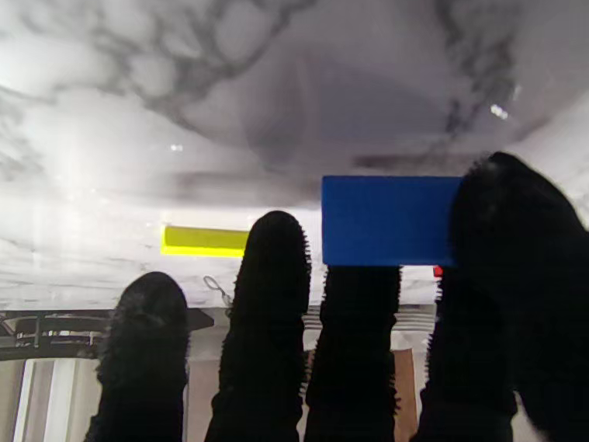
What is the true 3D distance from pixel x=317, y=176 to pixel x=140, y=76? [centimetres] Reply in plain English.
That's roughly 5.5 centimetres.
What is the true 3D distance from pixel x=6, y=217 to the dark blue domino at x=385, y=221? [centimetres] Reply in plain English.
That's roughly 12.1 centimetres.
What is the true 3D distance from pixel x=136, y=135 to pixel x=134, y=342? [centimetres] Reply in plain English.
That's roughly 5.3 centimetres.
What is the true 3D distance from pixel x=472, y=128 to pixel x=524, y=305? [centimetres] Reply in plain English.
That's roughly 4.3 centimetres.
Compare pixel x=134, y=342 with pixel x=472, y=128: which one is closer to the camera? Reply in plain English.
Looks like pixel x=472, y=128.
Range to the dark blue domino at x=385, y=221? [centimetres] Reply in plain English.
Maybe 10.5 centimetres.
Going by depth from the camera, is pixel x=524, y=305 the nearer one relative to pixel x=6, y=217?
Yes.
